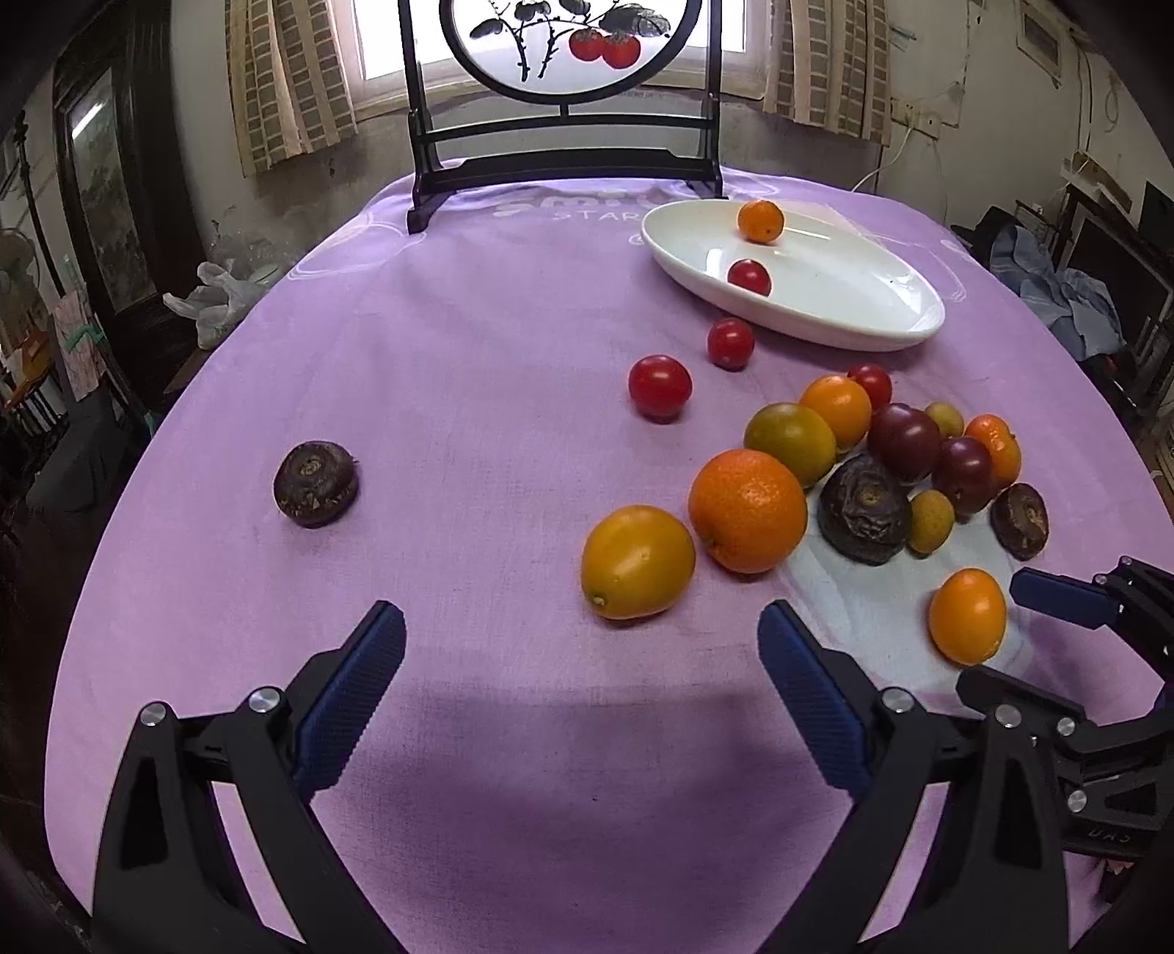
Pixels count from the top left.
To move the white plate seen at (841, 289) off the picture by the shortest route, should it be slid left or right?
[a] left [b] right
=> b
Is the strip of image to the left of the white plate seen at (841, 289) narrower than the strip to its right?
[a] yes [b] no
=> b
